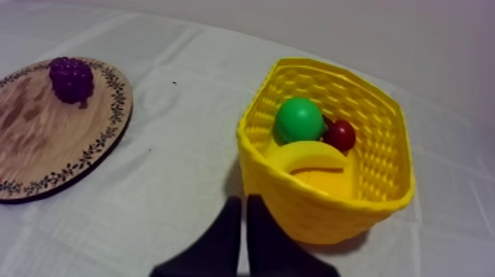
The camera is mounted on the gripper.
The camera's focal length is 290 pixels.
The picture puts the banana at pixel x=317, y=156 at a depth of 35.4 cm.
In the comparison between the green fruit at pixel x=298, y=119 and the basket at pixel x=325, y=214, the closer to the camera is the basket.
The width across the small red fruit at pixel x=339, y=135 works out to 4.1 cm.
